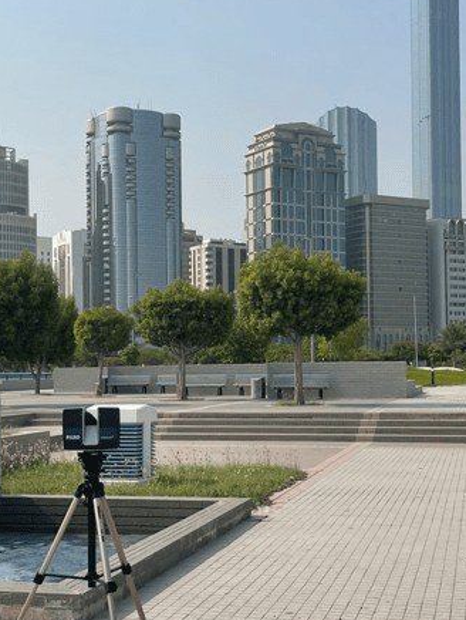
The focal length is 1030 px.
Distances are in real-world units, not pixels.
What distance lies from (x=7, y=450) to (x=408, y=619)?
34.4ft

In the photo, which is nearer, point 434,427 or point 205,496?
point 205,496

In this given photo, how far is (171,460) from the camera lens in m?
19.3

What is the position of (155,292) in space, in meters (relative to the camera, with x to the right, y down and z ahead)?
(-3.16, -0.70, 41.82)

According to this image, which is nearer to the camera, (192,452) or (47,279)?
(192,452)

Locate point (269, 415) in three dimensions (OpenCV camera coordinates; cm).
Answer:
(91, 268, 2581)

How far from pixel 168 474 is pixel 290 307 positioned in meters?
17.6

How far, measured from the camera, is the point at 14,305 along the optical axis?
34.4m

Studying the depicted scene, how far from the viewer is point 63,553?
10620 mm

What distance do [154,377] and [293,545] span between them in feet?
120

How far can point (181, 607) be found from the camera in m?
7.39

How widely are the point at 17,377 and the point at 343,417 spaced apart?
33.9m

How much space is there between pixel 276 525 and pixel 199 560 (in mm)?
2174

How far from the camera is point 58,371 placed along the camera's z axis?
48144 millimetres

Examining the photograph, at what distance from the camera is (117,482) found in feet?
47.5

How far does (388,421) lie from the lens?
80.6ft

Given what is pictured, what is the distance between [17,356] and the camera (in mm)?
35332

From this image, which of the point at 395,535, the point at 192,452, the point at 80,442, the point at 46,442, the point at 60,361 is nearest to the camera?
the point at 80,442

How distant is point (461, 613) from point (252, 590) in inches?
64.6

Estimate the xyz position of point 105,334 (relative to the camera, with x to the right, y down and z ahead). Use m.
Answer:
(-5.74, 1.14, 46.20)

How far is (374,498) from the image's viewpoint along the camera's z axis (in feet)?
44.2

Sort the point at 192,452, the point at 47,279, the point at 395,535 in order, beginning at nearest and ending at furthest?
the point at 395,535 < the point at 192,452 < the point at 47,279
